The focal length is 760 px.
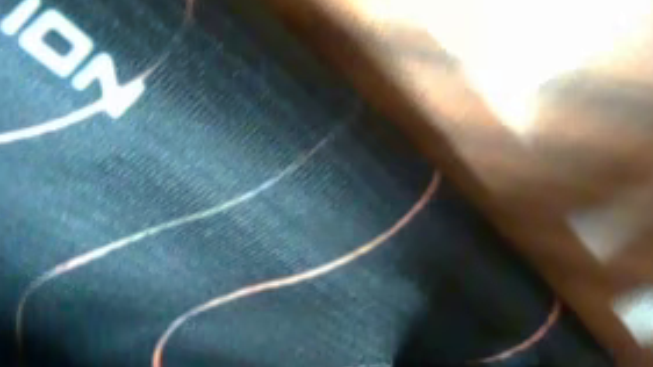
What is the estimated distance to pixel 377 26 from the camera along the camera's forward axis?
8.0 centimetres

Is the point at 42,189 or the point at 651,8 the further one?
the point at 42,189

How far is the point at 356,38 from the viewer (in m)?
0.082

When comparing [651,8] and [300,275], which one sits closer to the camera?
[651,8]

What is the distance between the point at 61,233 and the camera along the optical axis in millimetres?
93

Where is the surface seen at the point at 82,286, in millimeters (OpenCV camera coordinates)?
(-28, 12, 97)

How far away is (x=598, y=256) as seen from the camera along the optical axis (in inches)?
3.14

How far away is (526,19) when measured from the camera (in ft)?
0.234

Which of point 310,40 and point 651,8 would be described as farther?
point 310,40

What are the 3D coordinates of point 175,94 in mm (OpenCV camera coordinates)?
(-15, -9, 79)

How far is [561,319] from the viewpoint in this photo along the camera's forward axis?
0.082 meters

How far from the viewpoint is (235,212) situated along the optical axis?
84 millimetres

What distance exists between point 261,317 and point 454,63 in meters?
0.037

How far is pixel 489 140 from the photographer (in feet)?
0.262

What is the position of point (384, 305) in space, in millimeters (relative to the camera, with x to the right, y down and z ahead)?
(7, 13, 84)

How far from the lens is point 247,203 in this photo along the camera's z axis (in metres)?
0.083

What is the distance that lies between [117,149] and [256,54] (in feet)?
0.060

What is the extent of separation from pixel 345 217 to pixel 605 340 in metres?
0.034

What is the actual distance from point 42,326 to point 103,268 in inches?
0.58
